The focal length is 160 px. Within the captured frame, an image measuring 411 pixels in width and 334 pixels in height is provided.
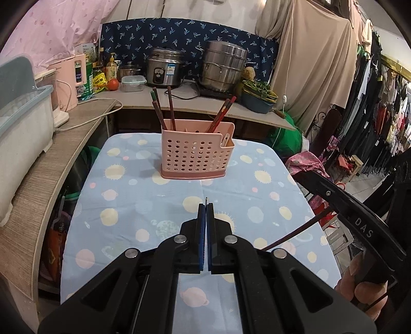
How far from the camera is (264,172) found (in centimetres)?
51.5

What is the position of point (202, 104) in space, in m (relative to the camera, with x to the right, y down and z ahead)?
(-0.020, -0.327, 0.790)

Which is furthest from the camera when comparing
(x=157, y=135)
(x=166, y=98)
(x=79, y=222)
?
(x=166, y=98)

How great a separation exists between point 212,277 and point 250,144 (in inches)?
20.77

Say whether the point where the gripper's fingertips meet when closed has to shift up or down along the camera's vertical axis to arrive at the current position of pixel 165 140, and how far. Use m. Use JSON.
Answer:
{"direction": "up", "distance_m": 0.092}

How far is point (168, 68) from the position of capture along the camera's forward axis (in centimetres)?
79.8

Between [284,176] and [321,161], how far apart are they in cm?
111.1

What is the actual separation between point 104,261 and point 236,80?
41.69 inches

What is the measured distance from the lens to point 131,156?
0.452 m

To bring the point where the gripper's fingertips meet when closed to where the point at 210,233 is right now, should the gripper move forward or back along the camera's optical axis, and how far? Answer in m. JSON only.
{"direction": "back", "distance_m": 0.044}

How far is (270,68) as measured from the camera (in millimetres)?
1035

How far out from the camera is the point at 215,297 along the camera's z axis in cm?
21.7

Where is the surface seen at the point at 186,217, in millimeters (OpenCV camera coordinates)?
(-43, 115, 341)

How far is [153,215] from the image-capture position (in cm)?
32.6

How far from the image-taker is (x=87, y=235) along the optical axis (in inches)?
9.57

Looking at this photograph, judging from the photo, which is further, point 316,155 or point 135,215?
point 316,155

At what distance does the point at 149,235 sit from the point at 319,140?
1.579 m

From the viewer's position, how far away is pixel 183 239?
7.7cm

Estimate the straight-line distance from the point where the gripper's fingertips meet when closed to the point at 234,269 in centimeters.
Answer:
6.9

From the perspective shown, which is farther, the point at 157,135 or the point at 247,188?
the point at 157,135

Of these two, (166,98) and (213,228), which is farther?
(166,98)

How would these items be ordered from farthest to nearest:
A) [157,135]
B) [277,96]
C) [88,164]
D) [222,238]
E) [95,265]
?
[277,96] → [88,164] → [157,135] → [95,265] → [222,238]

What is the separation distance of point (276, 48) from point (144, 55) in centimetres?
107.7

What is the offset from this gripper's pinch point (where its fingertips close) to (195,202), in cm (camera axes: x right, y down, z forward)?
(-2.5, 5.1, 24.6)

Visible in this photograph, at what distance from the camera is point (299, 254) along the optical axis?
300mm

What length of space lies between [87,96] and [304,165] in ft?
4.976

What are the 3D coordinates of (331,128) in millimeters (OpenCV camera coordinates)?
(1193, -361, 1114)
